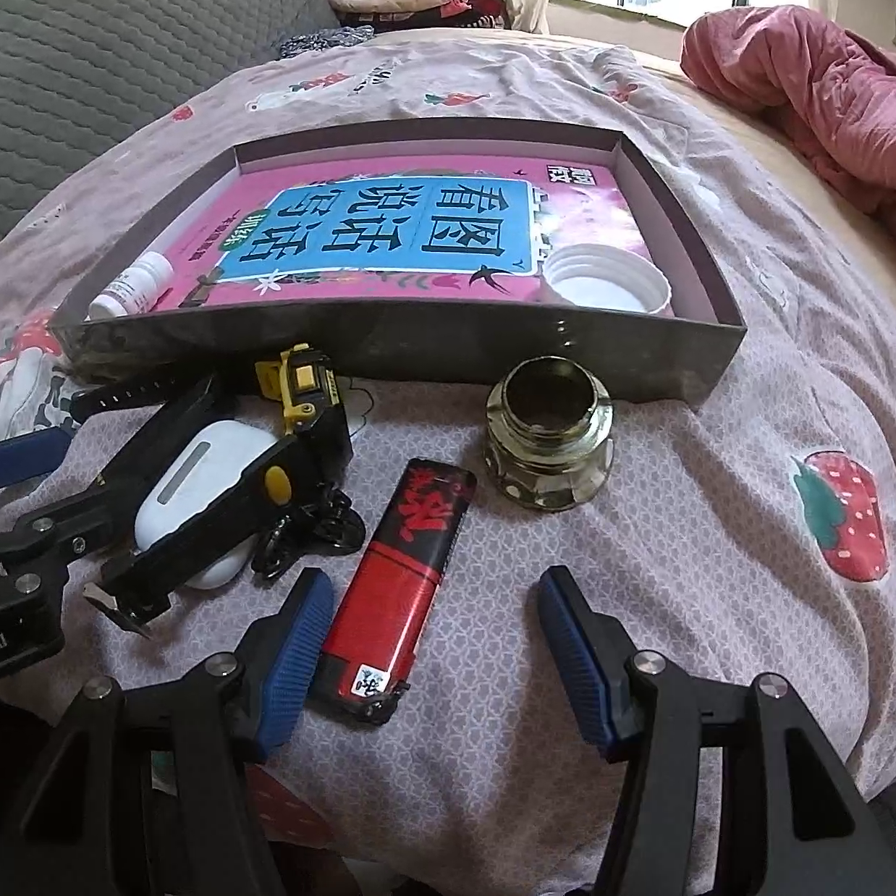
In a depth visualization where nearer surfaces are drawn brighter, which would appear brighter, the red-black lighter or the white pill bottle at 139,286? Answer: the red-black lighter
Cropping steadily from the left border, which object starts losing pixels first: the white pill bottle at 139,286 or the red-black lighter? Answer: the white pill bottle
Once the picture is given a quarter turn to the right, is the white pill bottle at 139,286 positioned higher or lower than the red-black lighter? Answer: higher
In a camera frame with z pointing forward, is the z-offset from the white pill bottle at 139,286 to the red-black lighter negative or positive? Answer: negative
